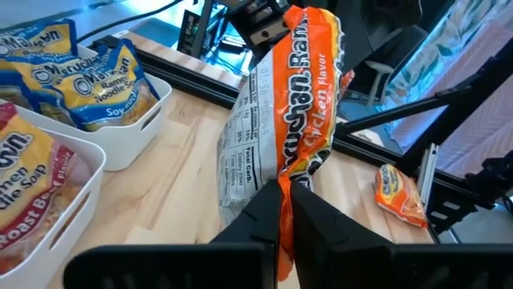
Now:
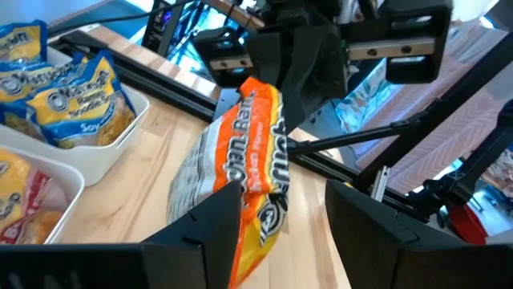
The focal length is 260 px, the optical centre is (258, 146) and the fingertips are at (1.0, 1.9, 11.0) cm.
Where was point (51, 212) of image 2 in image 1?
[77, 187]
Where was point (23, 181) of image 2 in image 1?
[48, 154]
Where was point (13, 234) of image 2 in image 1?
[41, 204]
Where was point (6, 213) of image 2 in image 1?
[32, 182]
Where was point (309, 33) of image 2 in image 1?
out of view
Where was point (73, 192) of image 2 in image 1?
[96, 166]
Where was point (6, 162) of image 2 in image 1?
[31, 134]
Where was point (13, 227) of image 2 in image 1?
[41, 198]
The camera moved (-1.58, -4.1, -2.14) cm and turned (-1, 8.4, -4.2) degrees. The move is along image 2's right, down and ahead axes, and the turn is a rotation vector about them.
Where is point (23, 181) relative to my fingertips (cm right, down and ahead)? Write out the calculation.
Match in image 1: (48, 154)
Lens distortion: small
Corrected for the turn = (48, 154) rotated by (1, -8.4, 4.2) degrees = (-24, 131)
Disparity in y = 131 - 181 = -50 px
Pixels from centre = 131 - 146 = -15 px
Depth = (focal length × move down - pixels from centre × move ahead) / disparity = (260 × (-4.1) - (-15) × (-2.14)) / (-50) = (-1066 - 32.1) / (-50) = -1098.1 / (-50) = 22.0 cm
Right of the camera ≈ -20.2 cm
Down from the camera ≈ 3.0 cm
Offset = (right, down, depth) - fingertips = (-20.2, 3.0, 22.0) - (1.0, 1.9, 11.0) = (-21.2, 1.1, 11.0) cm
If I closed now, would that point be between the fingertips? no
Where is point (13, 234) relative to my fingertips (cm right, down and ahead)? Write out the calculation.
Match in image 1: (41, 204)
Lens distortion: small
Corrected for the turn = (41, 204) rotated by (1, -8.4, 4.2) degrees = (-37, 188)
Disparity in x = -37 - 13 = -50 px
Pixels from centre = -37 - 258 = -295 px
Depth = (focal length × move right - pixels from centre × move ahead) / disparity = (260 × (-1.58) - (-295) × (-2.14)) / (-50) = (-410.8 - 631.3) / (-50) = -1042.1 / (-50) = 20.8 cm
Right of the camera ≈ -19.9 cm
Down from the camera ≈ 7.0 cm
Offset = (right, down, depth) - fingertips = (-19.9, 7.0, 20.8) - (1.0, 1.9, 11.0) = (-20.9, 5.1, 9.8) cm
If I closed now, would that point be between the fingertips? no
